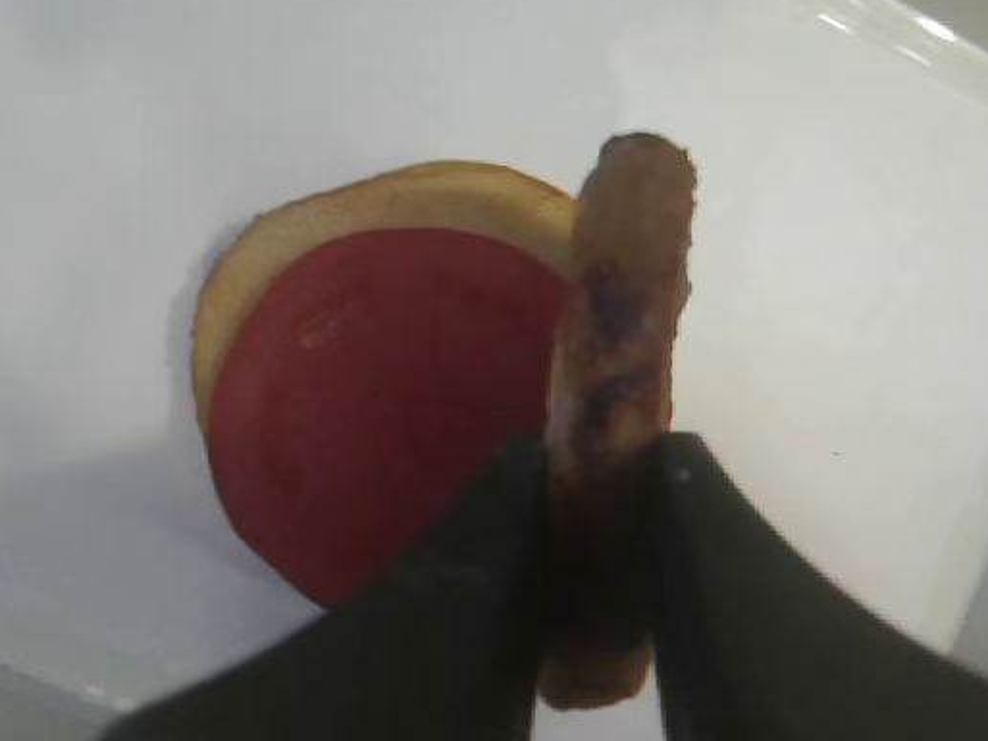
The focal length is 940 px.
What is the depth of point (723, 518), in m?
0.094
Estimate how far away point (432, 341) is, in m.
0.188
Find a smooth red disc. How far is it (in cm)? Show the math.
Location: (370, 408)
Edges: (227, 511), (523, 253)
Size in pixels = sqrt((523 - 227)^2 + (511 - 253)^2) = 393 px
Real size: about 7.7 cm
Distance from the camera = focal length * real size / size in pixels = 940 * 7.7 / 393 = 18.4 cm
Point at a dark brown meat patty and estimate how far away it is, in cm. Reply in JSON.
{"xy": [628, 291], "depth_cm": 10.4}
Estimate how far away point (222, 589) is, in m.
0.204
